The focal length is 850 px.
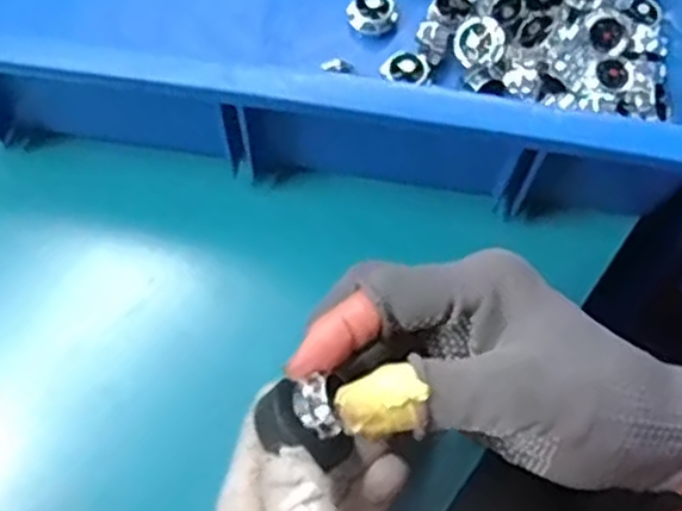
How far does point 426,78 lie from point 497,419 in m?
0.20

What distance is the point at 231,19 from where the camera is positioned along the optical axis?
46.2cm

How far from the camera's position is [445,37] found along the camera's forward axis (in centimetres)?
44.3

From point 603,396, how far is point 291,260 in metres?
0.23

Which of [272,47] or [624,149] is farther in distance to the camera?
[272,47]

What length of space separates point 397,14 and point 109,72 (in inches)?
6.95

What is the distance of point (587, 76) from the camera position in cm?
41.7

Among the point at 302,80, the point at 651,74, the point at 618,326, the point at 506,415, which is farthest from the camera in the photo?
the point at 618,326

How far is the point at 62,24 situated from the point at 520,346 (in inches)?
11.83

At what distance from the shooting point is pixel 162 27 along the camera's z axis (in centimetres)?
46.1

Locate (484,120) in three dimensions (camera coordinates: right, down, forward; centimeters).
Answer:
(5.8, -5.4, 33.9)

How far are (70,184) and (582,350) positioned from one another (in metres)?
0.28

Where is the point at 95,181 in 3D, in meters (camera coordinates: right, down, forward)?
(-0.132, -0.040, 0.461)

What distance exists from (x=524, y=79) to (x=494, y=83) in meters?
0.01

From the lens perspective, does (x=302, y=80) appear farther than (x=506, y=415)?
Yes

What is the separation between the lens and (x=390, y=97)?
1.120 ft

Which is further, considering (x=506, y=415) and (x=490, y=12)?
(x=490, y=12)

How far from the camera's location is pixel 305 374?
0.31 m

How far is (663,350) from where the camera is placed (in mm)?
684

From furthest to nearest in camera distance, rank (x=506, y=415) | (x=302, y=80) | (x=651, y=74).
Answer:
1. (x=651, y=74)
2. (x=302, y=80)
3. (x=506, y=415)

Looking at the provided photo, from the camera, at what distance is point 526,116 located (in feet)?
1.12

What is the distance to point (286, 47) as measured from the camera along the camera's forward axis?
45.4cm

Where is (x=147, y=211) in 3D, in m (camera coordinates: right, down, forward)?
(-0.107, -0.025, 0.474)
